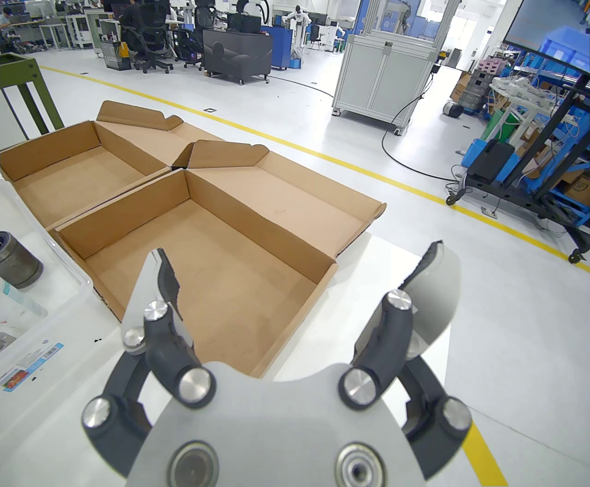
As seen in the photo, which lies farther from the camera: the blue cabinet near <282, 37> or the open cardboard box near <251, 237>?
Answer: The blue cabinet.
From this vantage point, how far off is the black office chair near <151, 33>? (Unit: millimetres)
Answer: 3441 mm.
